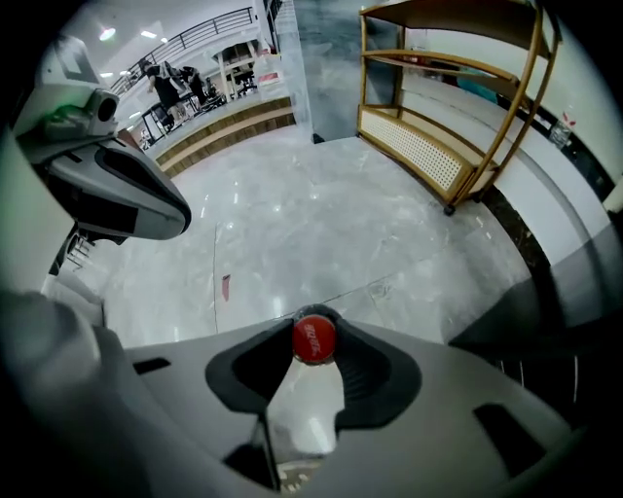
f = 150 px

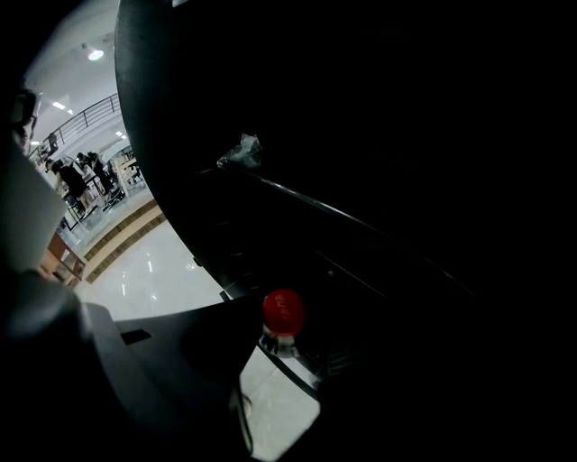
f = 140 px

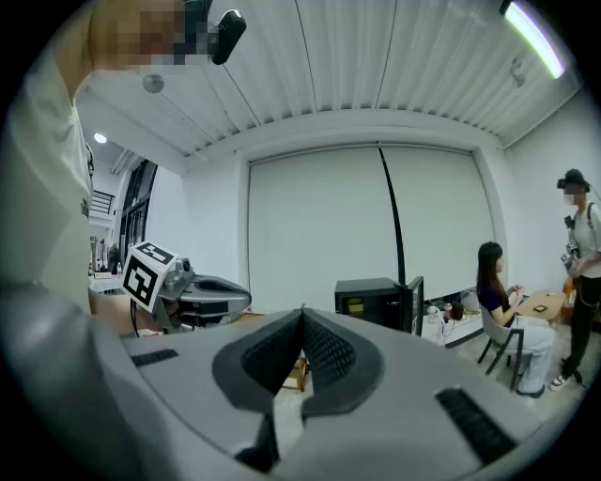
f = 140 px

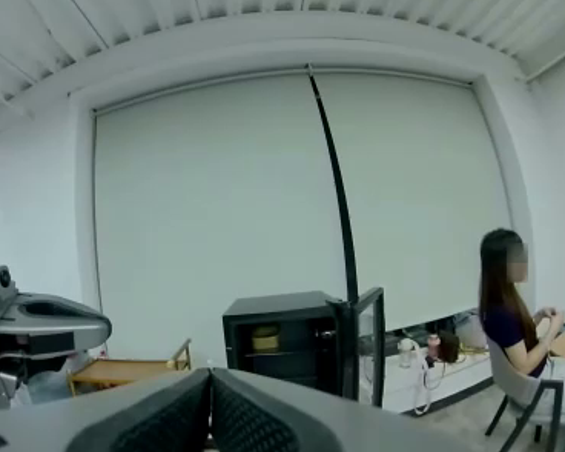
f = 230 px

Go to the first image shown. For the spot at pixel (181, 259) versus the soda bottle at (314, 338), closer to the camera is the soda bottle at (314, 338).
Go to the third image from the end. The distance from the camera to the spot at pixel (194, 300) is 66.2cm.
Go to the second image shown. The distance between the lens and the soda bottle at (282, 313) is 9.0cm.
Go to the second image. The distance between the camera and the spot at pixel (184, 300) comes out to 65.9cm.
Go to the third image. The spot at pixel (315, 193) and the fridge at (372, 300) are 130.3cm apart.
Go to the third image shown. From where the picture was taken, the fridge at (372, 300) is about 83.8cm away.
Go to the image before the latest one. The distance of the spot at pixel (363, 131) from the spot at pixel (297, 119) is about 85.0cm.
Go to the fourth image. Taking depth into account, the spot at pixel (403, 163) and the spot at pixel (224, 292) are 161.3cm apart.
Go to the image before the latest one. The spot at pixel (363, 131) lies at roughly 141.4cm from the camera.
